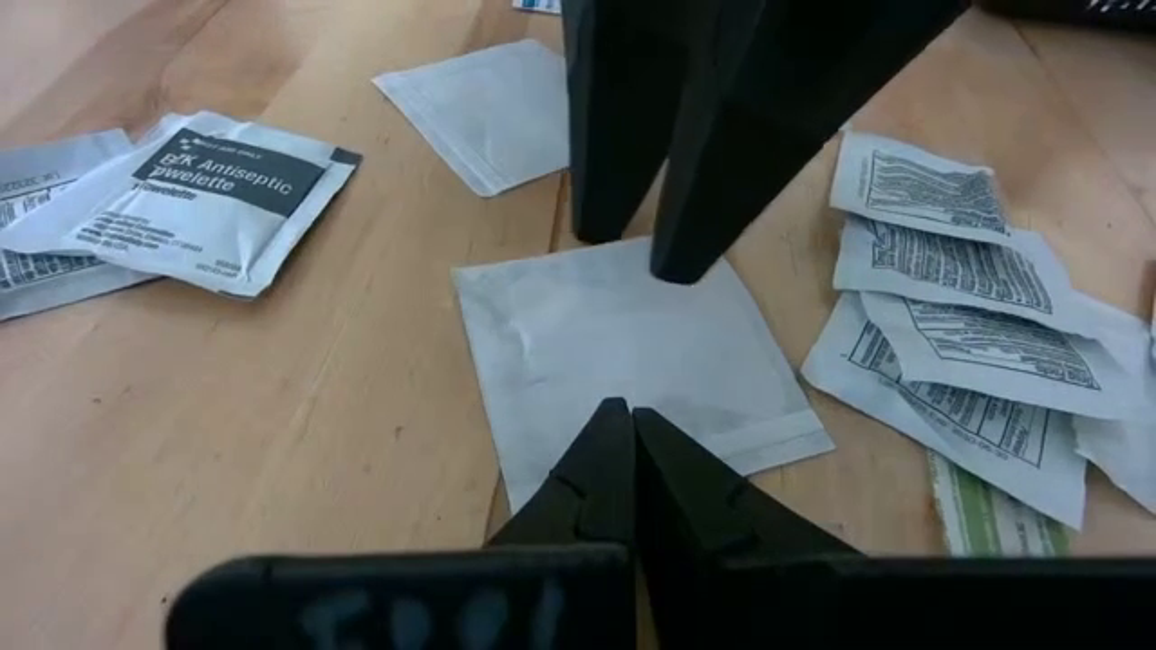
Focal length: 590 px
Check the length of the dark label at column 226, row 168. 3.7 centimeters.
